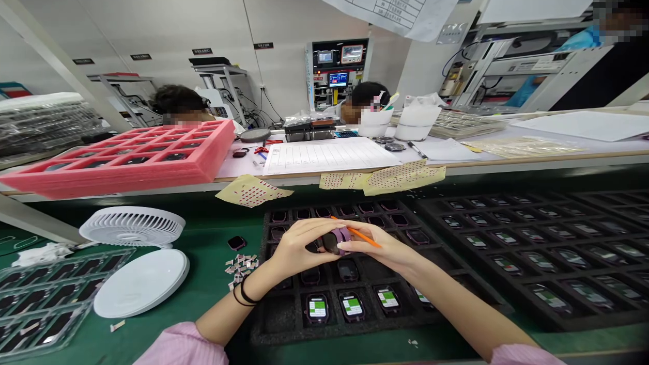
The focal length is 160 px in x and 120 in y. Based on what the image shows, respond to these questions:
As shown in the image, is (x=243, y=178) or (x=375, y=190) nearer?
(x=243, y=178)

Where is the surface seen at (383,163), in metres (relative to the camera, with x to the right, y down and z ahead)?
(0.127, -0.055, 0.382)

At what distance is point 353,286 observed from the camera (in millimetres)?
326

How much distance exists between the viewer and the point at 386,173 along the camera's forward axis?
395mm

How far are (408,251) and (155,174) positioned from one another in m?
0.438

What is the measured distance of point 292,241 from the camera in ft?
0.724

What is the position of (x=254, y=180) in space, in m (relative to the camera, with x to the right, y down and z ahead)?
(-0.159, -0.007, 0.353)

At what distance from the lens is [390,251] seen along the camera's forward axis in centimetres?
22.4

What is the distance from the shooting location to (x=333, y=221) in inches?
9.99

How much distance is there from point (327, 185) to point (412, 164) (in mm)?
192

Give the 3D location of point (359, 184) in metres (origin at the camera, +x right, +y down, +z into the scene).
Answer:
(0.082, 0.007, 0.411)

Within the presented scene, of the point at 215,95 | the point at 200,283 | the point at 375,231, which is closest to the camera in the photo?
the point at 375,231

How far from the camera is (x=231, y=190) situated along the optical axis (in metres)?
0.368

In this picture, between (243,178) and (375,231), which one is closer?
(375,231)

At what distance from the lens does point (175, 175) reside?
0.890 feet

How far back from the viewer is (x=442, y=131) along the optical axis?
540 mm

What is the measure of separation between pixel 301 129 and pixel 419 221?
50.3 cm

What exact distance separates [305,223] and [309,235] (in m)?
0.029

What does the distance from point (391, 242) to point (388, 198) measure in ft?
1.267

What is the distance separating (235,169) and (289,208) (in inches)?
9.48

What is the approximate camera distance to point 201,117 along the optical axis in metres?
0.915

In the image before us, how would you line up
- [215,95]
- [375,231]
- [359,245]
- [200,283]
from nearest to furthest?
[359,245] < [375,231] < [200,283] < [215,95]

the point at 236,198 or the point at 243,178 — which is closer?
the point at 243,178
